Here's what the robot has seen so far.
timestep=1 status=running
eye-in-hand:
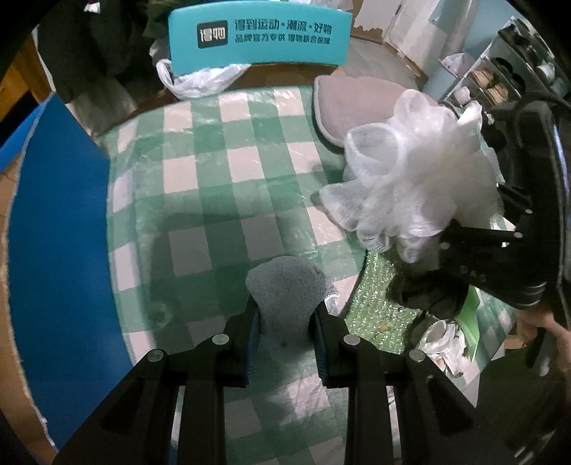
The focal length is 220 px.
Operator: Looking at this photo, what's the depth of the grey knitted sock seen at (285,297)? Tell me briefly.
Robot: Close to 0.104 m.
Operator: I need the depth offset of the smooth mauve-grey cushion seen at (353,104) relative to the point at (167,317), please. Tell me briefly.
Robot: Roughly 0.053 m farther from the camera.
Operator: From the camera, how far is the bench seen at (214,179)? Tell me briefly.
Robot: 0.176 m or so.
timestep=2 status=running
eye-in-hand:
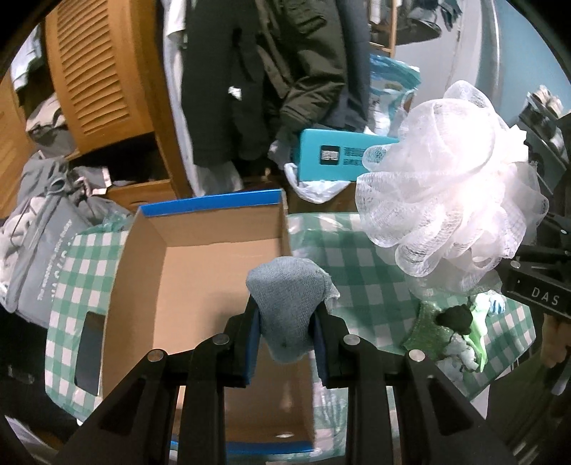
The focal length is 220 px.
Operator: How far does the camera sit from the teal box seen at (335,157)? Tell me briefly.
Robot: Close to 0.513 m.
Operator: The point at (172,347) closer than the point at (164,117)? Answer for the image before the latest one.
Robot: Yes.
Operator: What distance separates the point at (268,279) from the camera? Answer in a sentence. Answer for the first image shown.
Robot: It's 0.109 m away.
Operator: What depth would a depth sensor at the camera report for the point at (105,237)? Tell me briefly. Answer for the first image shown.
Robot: Looks like 0.145 m.
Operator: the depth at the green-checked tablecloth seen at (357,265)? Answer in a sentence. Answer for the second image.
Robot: It's about 0.354 m away.
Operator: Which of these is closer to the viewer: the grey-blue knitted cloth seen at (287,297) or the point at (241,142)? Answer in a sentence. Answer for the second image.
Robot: The grey-blue knitted cloth seen at (287,297) is nearer.
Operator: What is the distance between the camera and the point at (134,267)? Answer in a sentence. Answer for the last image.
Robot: The point at (134,267) sits about 0.258 m away.
